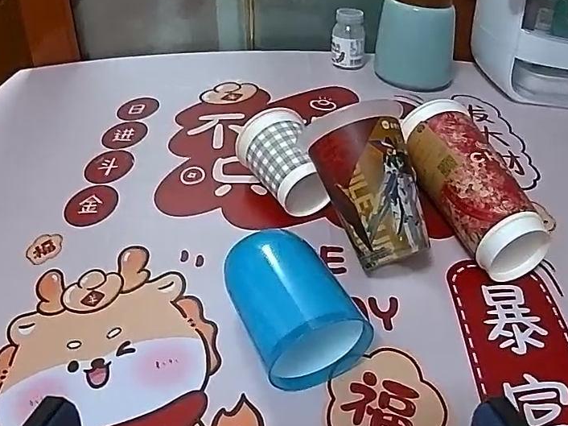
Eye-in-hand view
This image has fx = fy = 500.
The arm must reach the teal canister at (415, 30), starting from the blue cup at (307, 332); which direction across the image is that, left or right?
right
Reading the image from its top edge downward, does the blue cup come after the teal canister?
yes
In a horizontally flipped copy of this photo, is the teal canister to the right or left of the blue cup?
left
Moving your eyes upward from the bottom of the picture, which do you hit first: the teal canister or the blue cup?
the blue cup
